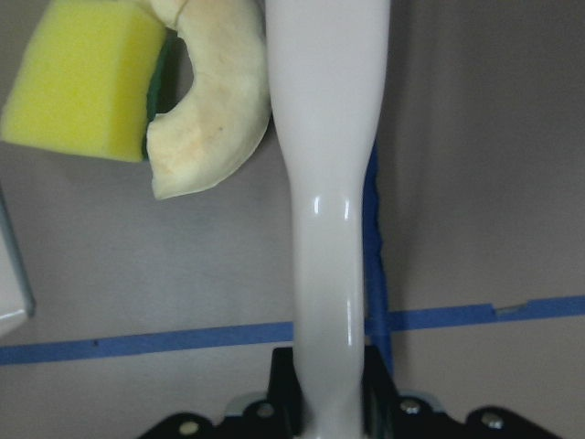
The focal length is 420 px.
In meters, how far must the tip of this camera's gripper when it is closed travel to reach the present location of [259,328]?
0.053

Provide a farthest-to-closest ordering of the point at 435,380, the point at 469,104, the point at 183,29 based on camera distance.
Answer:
the point at 435,380 → the point at 469,104 → the point at 183,29

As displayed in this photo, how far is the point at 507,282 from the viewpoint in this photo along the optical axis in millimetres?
198

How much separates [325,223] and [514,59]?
0.120m

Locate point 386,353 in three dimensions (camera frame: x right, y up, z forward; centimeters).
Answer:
(4.3, -6.6, 20.5)

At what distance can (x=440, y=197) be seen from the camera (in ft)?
0.632

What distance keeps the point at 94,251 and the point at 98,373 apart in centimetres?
6.2

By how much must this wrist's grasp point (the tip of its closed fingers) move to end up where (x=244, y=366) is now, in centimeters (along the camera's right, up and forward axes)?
(-3.7, -1.3, 4.8)

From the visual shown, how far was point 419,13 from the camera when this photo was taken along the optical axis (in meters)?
0.180

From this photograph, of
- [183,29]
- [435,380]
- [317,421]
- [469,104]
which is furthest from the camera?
[435,380]

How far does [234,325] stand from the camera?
0.204 m

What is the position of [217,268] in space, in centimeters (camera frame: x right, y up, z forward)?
(-3.8, -2.4, 20.0)

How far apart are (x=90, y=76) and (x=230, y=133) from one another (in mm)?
57

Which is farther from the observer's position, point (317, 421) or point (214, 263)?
point (214, 263)

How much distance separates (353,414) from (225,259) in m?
0.093

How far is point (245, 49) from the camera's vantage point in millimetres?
163

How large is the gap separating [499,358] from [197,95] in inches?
7.24

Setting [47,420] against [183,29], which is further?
[47,420]

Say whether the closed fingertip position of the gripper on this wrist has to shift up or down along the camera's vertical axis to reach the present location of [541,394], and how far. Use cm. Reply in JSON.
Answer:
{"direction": "down", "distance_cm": 2.7}

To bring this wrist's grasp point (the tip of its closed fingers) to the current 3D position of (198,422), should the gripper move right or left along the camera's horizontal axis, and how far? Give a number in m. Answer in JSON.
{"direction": "left", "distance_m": 0.036}

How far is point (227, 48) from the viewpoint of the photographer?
0.536ft

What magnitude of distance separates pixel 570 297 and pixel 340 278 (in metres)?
0.133

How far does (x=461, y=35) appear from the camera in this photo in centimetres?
18.2

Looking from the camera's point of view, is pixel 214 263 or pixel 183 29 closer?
pixel 183 29

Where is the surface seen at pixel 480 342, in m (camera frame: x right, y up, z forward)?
(0.088, -0.061, 0.203)

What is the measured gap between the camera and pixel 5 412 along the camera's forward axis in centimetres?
21.4

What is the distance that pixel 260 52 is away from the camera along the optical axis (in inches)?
6.46
